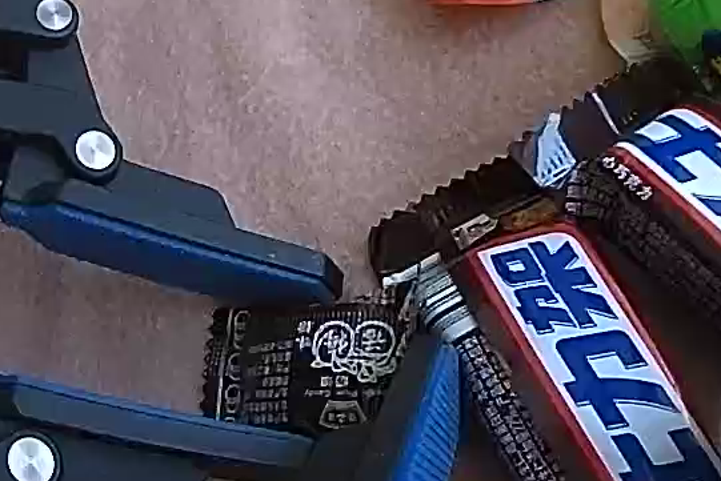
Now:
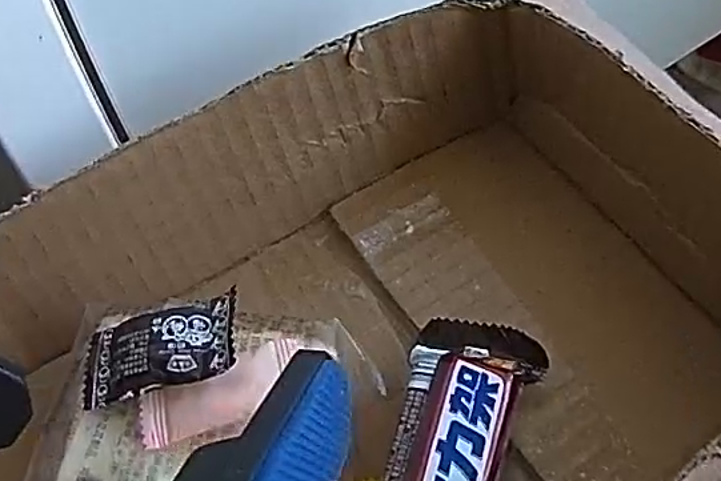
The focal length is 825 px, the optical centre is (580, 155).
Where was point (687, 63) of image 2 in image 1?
out of view
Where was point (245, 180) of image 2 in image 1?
out of view
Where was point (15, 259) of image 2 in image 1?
out of view
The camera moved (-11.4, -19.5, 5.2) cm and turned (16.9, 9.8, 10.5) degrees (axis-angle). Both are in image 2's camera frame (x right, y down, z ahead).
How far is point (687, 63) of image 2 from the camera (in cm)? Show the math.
Same point in image 1: out of view, so can't triangulate
Depth by eye ≈ 72.0 cm
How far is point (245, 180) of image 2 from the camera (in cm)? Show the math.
Same point in image 1: out of view, so can't triangulate
Depth by eye ≈ 25.9 cm
